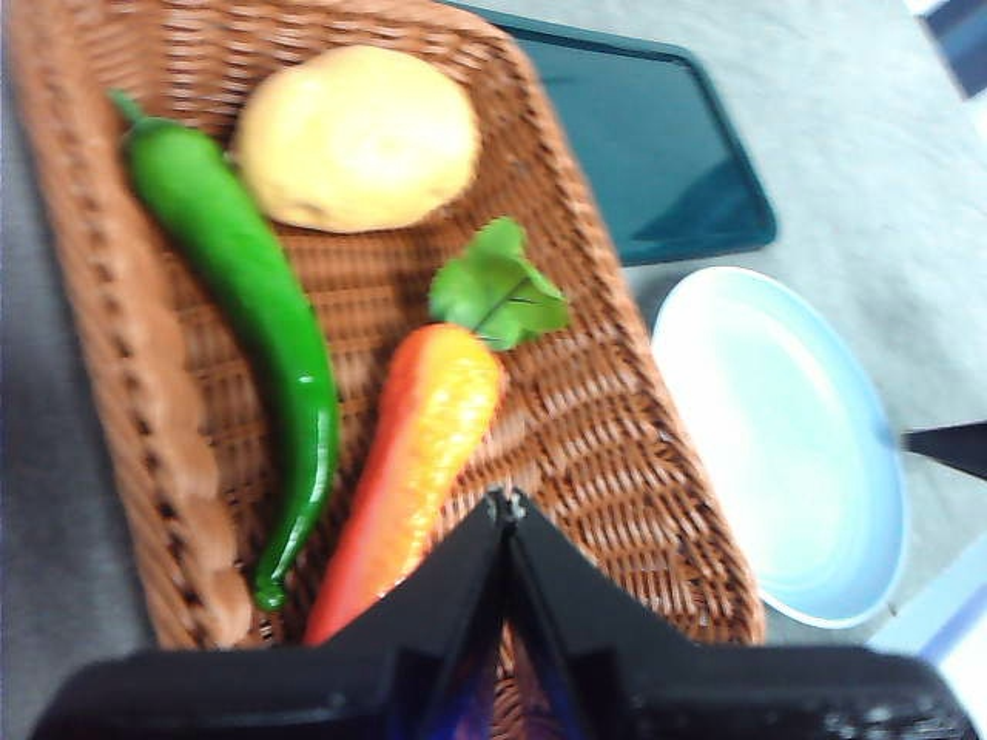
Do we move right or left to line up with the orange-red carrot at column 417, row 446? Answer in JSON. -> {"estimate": "left"}
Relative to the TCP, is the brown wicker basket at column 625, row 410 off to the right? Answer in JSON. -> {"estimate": true}
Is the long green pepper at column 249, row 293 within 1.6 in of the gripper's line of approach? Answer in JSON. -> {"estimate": false}
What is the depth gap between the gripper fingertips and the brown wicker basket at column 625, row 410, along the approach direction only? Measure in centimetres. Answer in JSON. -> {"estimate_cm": 14.4}
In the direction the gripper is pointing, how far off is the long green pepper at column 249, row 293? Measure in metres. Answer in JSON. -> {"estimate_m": 0.104}
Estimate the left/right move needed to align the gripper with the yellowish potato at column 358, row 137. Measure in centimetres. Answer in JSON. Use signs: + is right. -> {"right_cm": -4.9}
